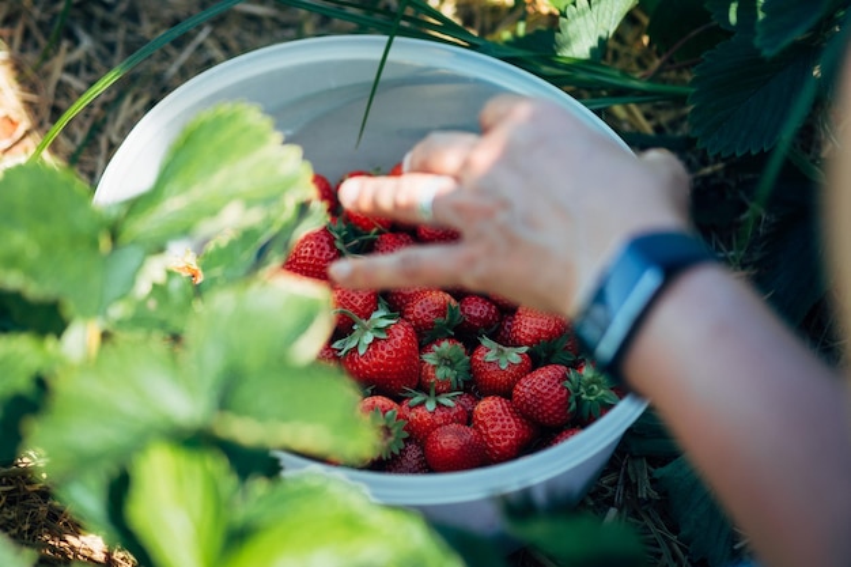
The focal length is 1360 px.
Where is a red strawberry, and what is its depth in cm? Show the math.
Position in the image: (382, 352)
Edges: (355, 327), (415, 385)
Size in the image = √((415 − 355)² + (385 − 327)²) = 83 px
Actual size ≈ 4.0 cm
Depth = focal length × actual size ÷ size in the image = 1360 × 4.0 ÷ 83 = 65.5 cm
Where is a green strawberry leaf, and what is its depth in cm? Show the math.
Position in the image: (219, 180)
Edges: (117, 230), (290, 144)
Size in the image = √((290 − 117)² + (230 − 144)²) = 193 px
Actual size ≈ 6.0 cm
Depth = focal length × actual size ÷ size in the image = 1360 × 6.0 ÷ 193 = 42.3 cm
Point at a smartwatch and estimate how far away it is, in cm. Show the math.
Position in the image: (632, 294)
Edges: (585, 354), (679, 233)
Size in the image = √((679 − 585)² + (354 − 233)²) = 153 px
Actual size ≈ 5.2 cm
Depth = focal length × actual size ÷ size in the image = 1360 × 5.2 ÷ 153 = 46.2 cm
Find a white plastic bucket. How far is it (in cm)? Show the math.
Position in the image: (393, 125)
Edges: (287, 44), (544, 505)
Size in the image = √((544 − 287)² + (505 − 44)²) = 528 px
Actual size ≈ 26.5 cm
Depth = focal length × actual size ÷ size in the image = 1360 × 26.5 ÷ 528 = 68.3 cm
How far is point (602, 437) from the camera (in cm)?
57.5
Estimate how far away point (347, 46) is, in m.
0.687
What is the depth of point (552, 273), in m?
0.489
